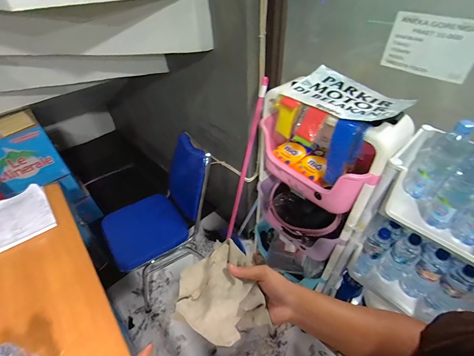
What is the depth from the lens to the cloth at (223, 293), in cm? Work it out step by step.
Edges: (217, 242), (261, 326)
Physical span across the view: about 15.1 cm
Span in the image = sqrt((261 - 217)^2 + (326 - 242)^2) = 95 px
Focal length: about 250 px
Depth = focal length * physical span / span in the image = 250 * 15.1 / 95 = 39.7 cm
